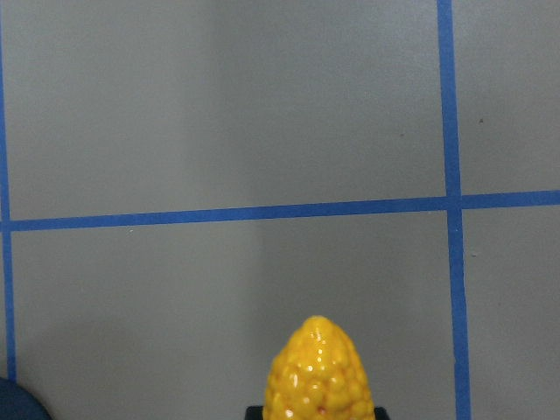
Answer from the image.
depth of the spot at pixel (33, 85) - 0.372 m.
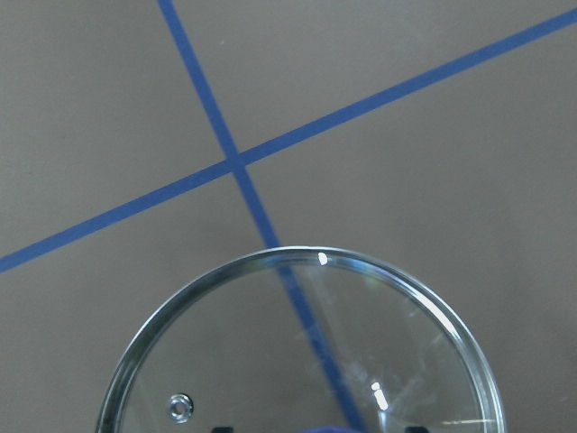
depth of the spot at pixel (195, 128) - 0.307 m.
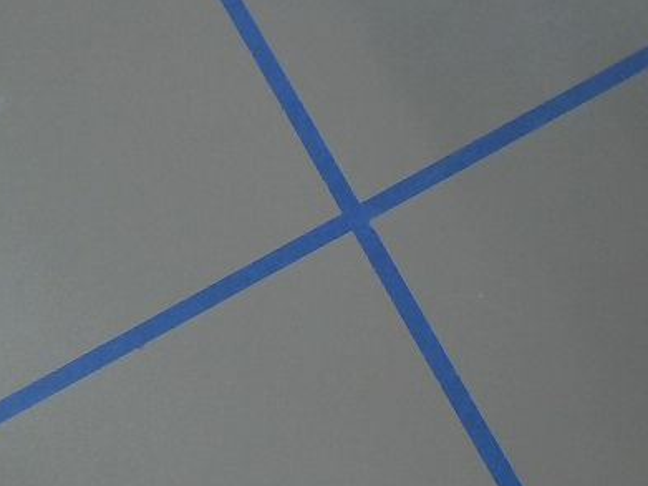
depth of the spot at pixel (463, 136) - 0.390 m.
